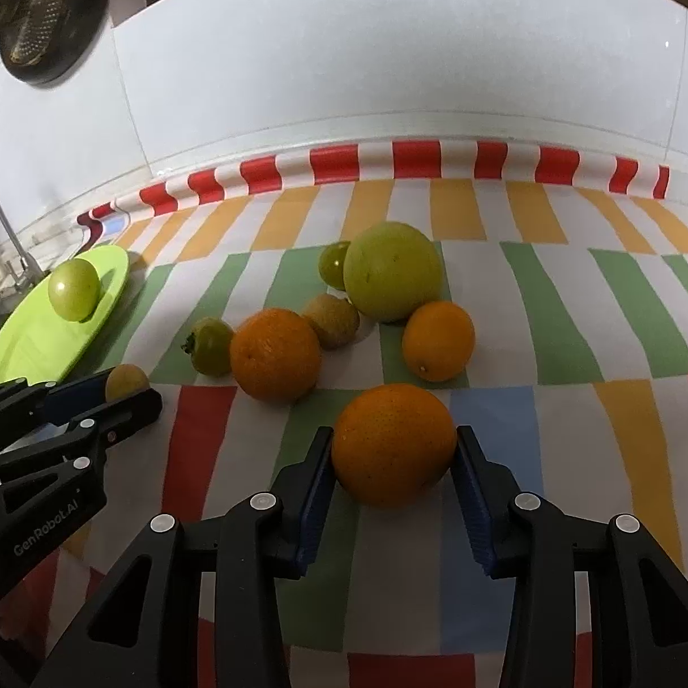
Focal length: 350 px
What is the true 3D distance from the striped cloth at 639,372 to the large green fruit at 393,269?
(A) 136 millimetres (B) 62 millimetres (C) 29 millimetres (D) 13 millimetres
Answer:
(A) 136 millimetres
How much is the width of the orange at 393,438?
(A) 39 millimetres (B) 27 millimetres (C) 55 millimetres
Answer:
(A) 39 millimetres
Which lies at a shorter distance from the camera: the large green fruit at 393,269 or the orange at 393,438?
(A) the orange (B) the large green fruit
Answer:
(A) the orange
